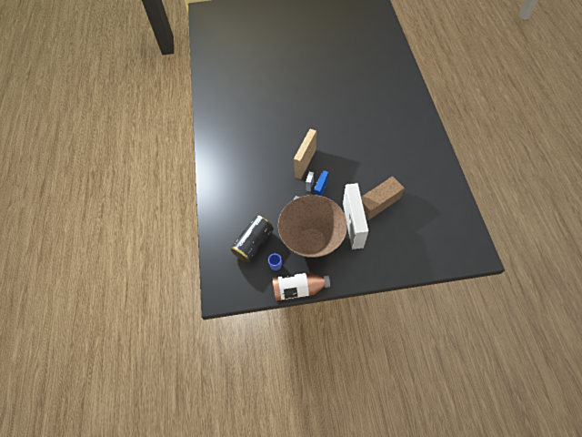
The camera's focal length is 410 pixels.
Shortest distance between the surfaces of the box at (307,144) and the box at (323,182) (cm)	6.2 centimeters
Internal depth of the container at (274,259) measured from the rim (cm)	3.7 centimeters
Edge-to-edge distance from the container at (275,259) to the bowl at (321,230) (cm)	3.9 centimeters
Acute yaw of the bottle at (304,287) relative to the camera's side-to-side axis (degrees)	8°
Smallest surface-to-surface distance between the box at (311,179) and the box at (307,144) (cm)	2.7 centimeters
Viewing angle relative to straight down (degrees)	28°
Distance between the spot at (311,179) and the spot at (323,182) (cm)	3.7 centimeters
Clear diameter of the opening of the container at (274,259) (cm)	3.1 centimeters
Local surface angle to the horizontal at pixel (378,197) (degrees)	1°
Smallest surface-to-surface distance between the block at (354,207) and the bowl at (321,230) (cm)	1.7 centimeters
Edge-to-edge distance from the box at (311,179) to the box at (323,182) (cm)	1.9 centimeters
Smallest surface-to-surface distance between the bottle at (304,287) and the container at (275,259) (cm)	3.2 centimeters
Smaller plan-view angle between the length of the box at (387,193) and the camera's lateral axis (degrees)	35°
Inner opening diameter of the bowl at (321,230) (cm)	18.1 centimeters
